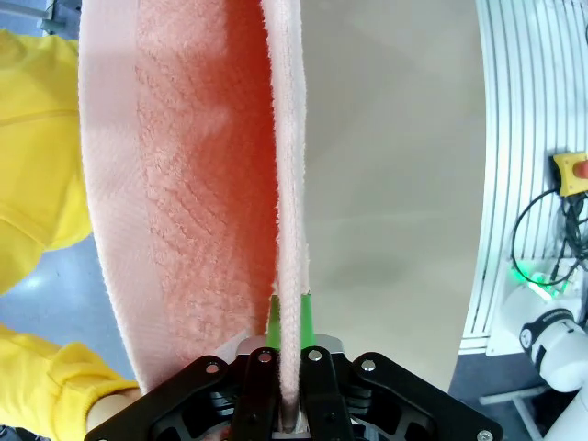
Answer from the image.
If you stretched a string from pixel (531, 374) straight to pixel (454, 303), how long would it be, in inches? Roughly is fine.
about 70 in
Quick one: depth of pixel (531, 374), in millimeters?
about 1533 mm
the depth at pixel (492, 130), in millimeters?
about 537 mm
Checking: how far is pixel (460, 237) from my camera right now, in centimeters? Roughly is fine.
about 46 cm
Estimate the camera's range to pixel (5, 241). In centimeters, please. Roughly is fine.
about 32 cm
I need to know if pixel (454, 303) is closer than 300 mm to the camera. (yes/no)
no
